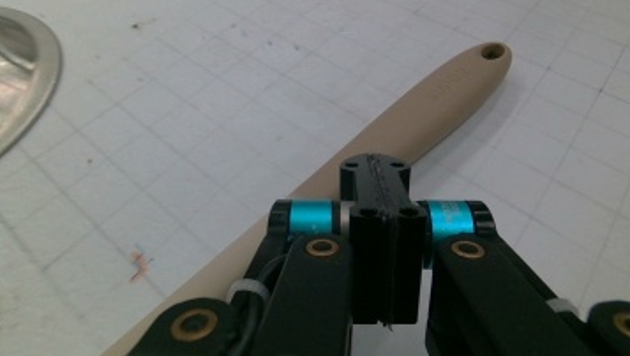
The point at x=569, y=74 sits seven inches from the camera.
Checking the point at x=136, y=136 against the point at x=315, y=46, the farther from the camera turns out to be the point at x=315, y=46.
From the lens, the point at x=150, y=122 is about seven inches away.
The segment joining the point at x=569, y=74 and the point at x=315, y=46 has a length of five inches.
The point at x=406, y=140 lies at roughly five inches from the camera.
